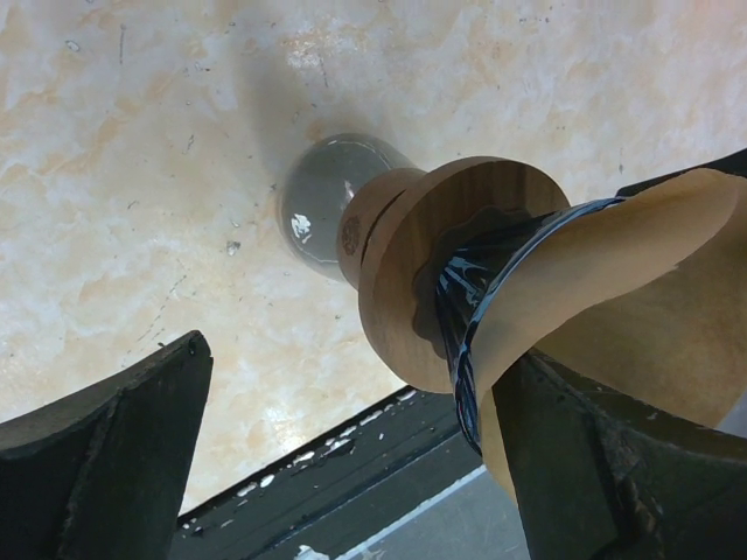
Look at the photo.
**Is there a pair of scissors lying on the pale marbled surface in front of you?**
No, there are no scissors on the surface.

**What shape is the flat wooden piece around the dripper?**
It is a round disc.

**need to line the fingers up with the spot at pixel (322,201), which way, left or right?**
left

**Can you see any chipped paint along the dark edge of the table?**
Yes, several chips.

